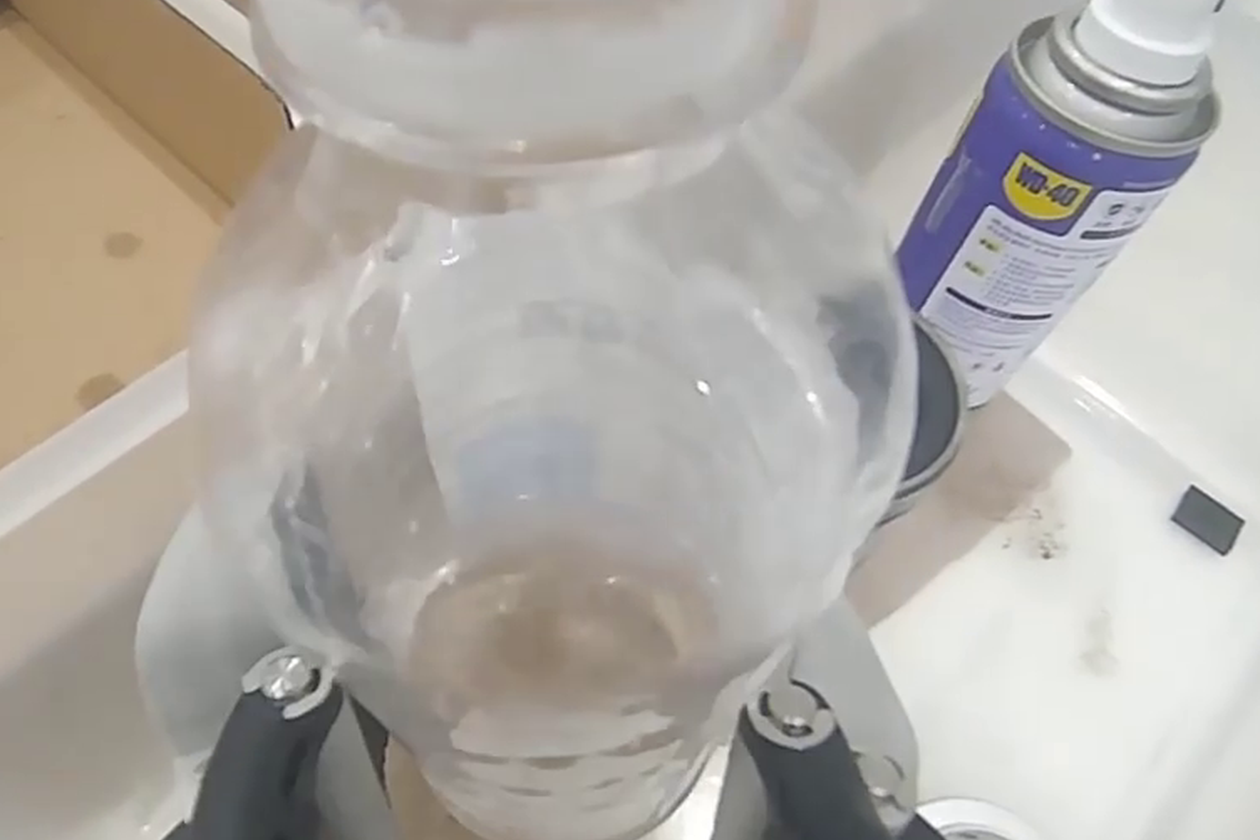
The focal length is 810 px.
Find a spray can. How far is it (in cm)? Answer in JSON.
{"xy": [1099, 108], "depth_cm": 14.5}
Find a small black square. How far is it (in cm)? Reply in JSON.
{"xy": [1210, 520], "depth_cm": 21.2}
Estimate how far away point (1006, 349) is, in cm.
19.9
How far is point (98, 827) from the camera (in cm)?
17.3
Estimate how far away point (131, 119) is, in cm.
27.3
